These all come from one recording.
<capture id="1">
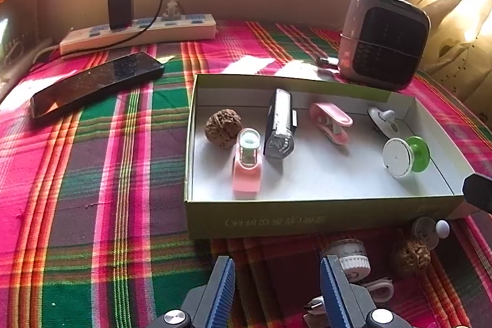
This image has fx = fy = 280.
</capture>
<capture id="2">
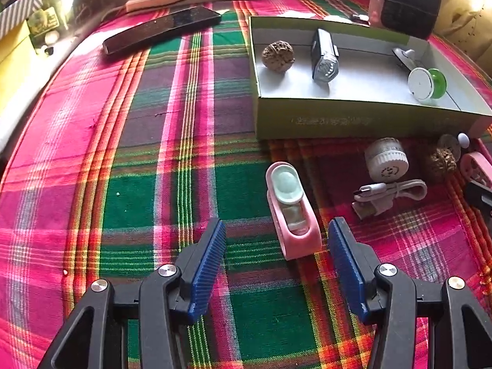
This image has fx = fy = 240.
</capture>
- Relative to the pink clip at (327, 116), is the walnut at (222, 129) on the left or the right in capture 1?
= left
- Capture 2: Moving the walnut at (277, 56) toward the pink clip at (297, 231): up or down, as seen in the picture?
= down
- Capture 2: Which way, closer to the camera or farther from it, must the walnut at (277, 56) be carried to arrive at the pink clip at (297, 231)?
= closer
